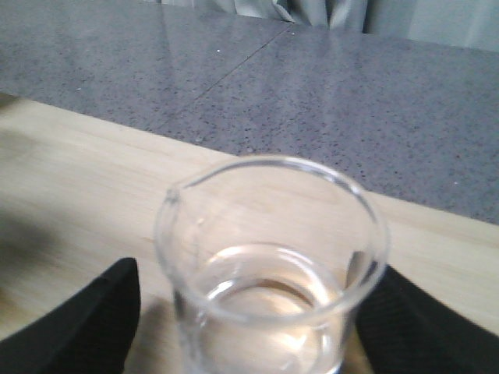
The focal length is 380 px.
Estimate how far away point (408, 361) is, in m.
0.083
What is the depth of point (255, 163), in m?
0.123
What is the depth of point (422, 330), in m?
0.076
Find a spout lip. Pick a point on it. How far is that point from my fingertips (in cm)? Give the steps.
Where the fingertips would meet: pixel (254, 282), depth: about 11.7 cm
Spout lip: pixel (352, 296), depth: about 11.1 cm
Forward = object depth - fingertip depth = 11.1 - 11.7 = -0.6 cm
Right of the fingertips: about 2.8 cm
Down from the fingertips: about 0.2 cm
Total distance = sqrt(forward^2 + right^2 + down^2) = sqrt((-0.6)^2 + 2.8^2 + 0.2^2) = 2.9 cm
